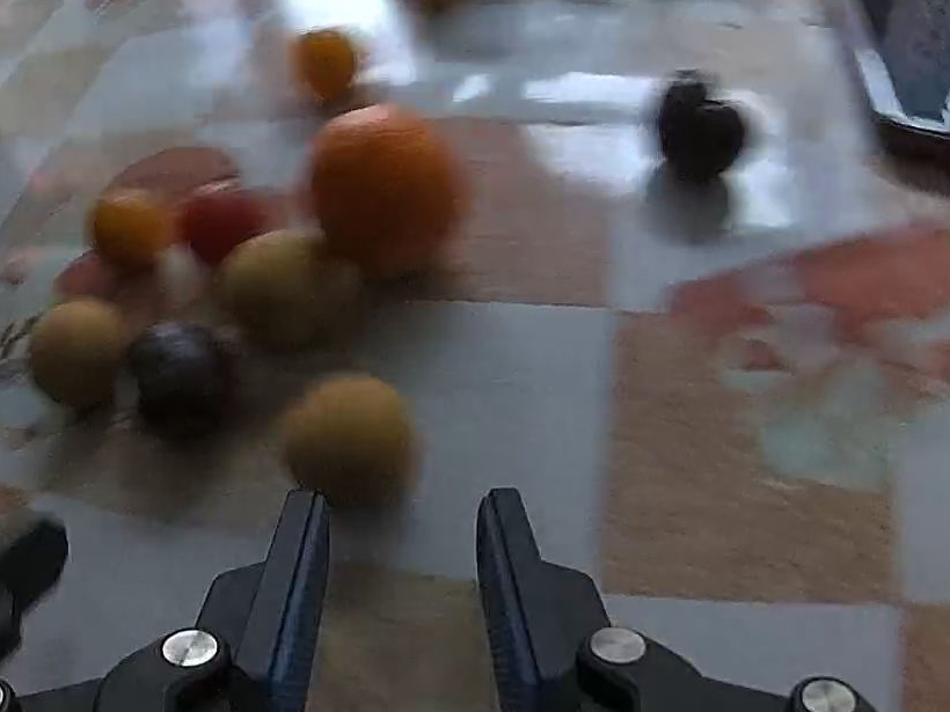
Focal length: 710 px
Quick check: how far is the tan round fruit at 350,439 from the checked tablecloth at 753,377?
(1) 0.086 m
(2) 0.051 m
1
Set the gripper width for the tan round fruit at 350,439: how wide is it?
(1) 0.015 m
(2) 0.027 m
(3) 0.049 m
2
